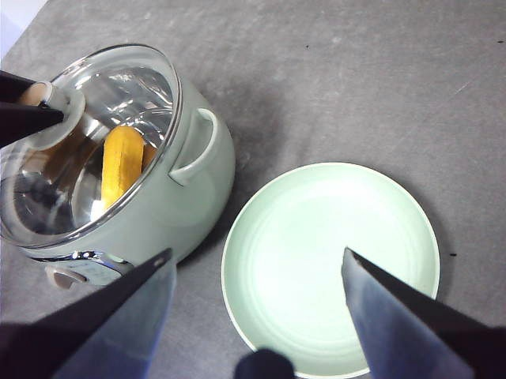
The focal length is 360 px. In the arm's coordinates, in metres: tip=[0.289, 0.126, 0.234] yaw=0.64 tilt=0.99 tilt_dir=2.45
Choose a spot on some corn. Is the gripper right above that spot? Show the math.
Corn: pixel (123, 146)
Where the gripper would land: (341, 350)
Error right in the picture ≈ -0.215 m
Error up in the picture ≈ 0.214 m
Picture right, in the arm's axes = (cos(yaw), sin(yaw)) = (cos(0.64), sin(0.64)) = (0.802, 0.597)
Picture up, in the arm's axes = (-sin(yaw), cos(yaw)) = (-0.597, 0.802)
Move = error right × picture right + error up × picture up = -0.215 × (0.802, 0.597) + 0.214 × (-0.597, 0.802) = (-0.300, 0.043) m
Goal = tip + move = (0.289, 0.126) + (-0.300, 0.043) = (-0.011, 0.169) m
Length of the move = √((-0.300)² + 0.043²) = 0.303 m
Lined up (within 0.02 m)? 0.303 ≥ 0.02, so no
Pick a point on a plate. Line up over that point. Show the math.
Plate: pixel (290, 234)
Where the gripper would land: (341, 350)
Error right in the picture ≈ -0.041 m
Error up in the picture ≈ 0.114 m
Picture right, in the arm's axes = (cos(yaw), sin(yaw)) = (cos(0.64), sin(0.64)) = (0.802, 0.597)
Picture up, in the arm's axes = (-sin(yaw), cos(yaw)) = (-0.597, 0.802)
Move = error right × picture right + error up × picture up = -0.041 × (0.802, 0.597) + 0.114 × (-0.597, 0.802) = (-0.101, 0.067) m
Goal = tip + move = (0.289, 0.126) + (-0.101, 0.067) = (0.188, 0.193) m
Length of the move = √((-0.101)² + 0.067²) = 0.121 m
Lined up before moving (within 0.02 m)? 0.121 ≥ 0.02, so no
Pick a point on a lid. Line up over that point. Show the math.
Lid: pixel (51, 197)
Where the gripper would land: (341, 350)
Error right in the picture ≈ -0.319 m
Error up in the picture ≈ 0.174 m
Picture right, in the arm's axes = (cos(yaw), sin(yaw)) = (cos(0.64), sin(0.64)) = (0.802, 0.597)
Picture up, in the arm's axes = (-sin(yaw), cos(yaw)) = (-0.597, 0.802)
Move = error right × picture right + error up × picture up = -0.319 × (0.802, 0.597) + 0.174 × (-0.597, 0.802) = (-0.360, -0.051) m
Goal = tip + move = (0.289, 0.126) + (-0.360, -0.051) = (-0.071, 0.075) m
Length of the move = √((-0.360)² + (-0.051)²) = 0.364 m
Lined up before moving (within 0.02 m)? 0.364 ≥ 0.02, so no
